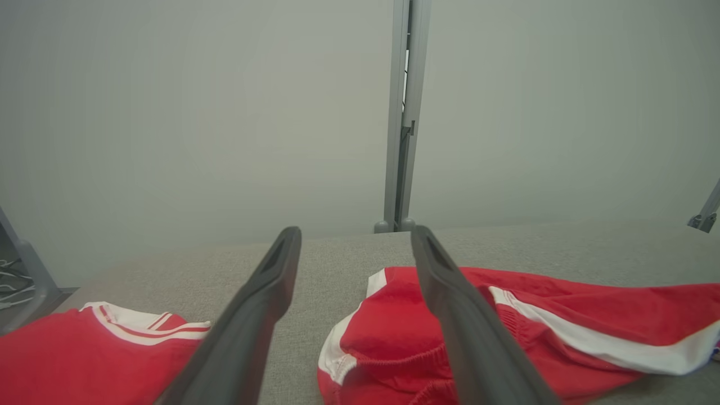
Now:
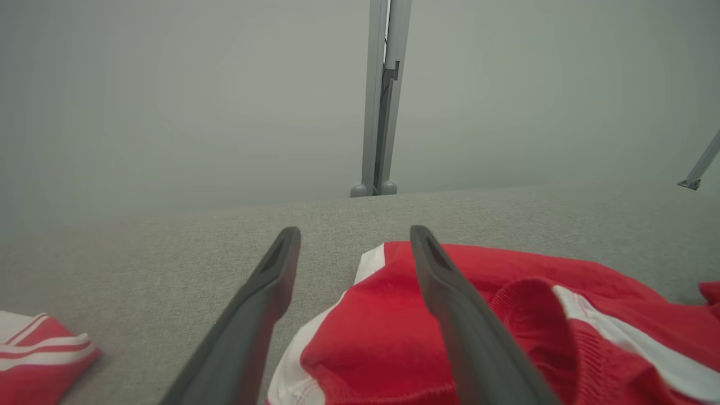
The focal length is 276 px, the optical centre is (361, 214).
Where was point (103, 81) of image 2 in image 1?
[183, 141]
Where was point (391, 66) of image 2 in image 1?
[408, 124]
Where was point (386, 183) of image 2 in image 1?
[405, 220]
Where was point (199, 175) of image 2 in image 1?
[249, 213]
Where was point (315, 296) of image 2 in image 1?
[350, 305]
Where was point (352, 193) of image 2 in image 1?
[375, 229]
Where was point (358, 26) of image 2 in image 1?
[381, 96]
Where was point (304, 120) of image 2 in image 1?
[336, 169]
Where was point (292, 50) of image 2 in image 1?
[329, 116]
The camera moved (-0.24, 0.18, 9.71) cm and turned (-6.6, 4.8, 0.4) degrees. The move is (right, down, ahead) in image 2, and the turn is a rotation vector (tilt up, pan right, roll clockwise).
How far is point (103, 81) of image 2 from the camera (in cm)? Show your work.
Same point in image 1: (183, 141)
Lens distortion: too large to triangulate
Estimated depth ≈ 45.5 cm
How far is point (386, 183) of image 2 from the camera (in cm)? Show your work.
Same point in image 1: (405, 220)
Lens distortion: small
With the camera's turn undone = (405, 220) rotated by (6.6, -4.8, -0.4) degrees = (382, 188)
Disparity in y = 188 - 183 = 5 px, too small to triangulate
Estimated depth ≈ 69.4 cm
